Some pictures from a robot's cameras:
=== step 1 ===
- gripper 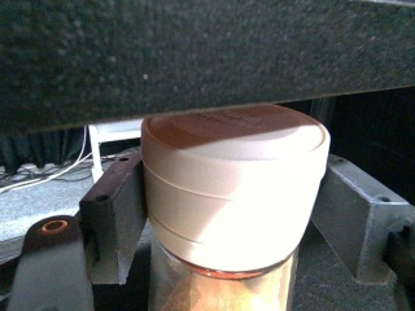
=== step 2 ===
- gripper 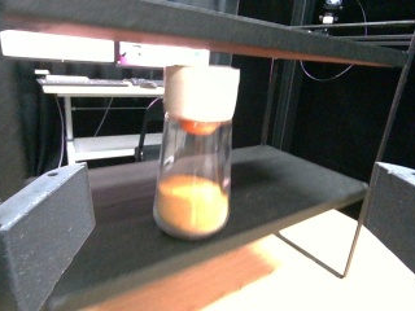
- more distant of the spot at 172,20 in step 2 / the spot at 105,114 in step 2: the spot at 105,114 in step 2
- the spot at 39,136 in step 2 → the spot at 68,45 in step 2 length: 692 millimetres
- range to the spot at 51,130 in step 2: 1859 millimetres
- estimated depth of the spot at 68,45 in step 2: 1493 millimetres
